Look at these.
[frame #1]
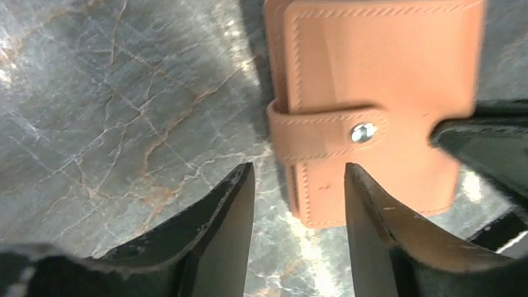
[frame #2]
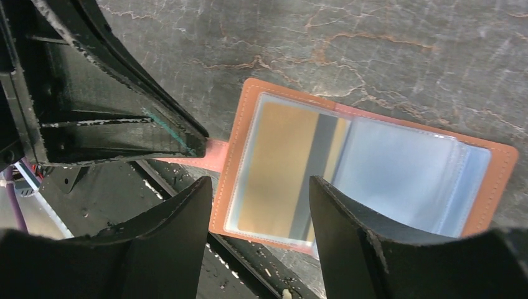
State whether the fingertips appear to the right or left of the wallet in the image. Left
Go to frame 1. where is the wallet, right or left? Right
